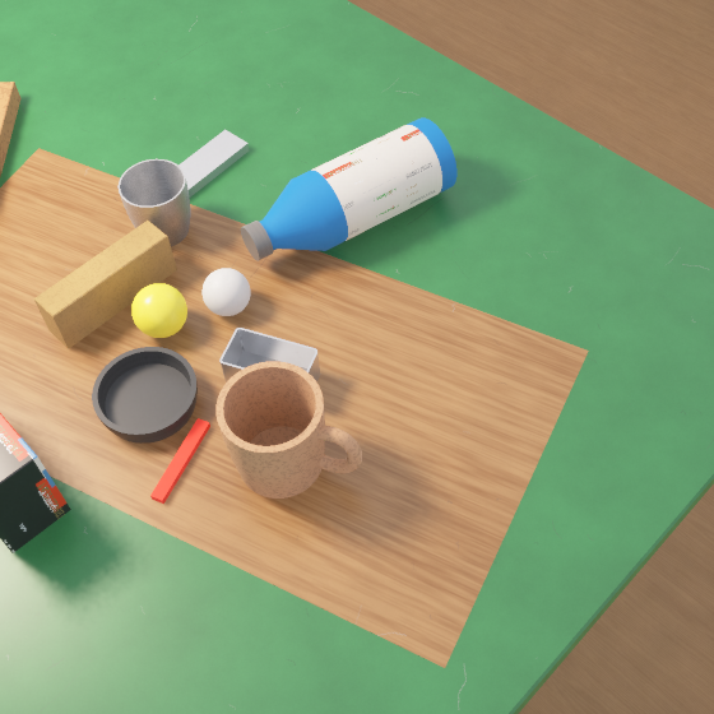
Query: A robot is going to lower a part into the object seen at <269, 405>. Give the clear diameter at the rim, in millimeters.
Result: 62 millimeters
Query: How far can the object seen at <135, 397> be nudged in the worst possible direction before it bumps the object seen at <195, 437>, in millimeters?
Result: 6 millimeters
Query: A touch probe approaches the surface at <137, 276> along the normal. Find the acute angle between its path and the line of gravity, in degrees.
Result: 90°
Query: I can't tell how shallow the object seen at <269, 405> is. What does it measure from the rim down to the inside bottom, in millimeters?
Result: 72 millimeters
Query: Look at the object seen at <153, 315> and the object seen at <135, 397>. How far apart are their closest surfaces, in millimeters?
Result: 11 millimeters
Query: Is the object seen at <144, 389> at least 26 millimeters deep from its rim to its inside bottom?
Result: no
